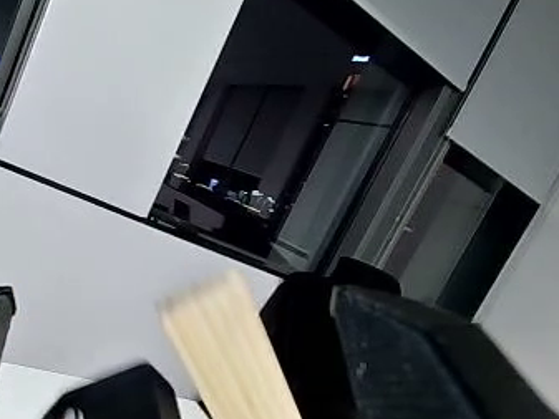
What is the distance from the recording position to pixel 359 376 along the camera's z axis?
94 millimetres

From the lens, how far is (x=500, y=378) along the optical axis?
0.068 meters

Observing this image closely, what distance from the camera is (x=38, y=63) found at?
1.162 m

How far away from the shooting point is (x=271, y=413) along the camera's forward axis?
6.39 inches

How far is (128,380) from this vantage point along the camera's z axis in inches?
6.21

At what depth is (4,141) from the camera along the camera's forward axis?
116.0 cm

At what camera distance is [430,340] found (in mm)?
74
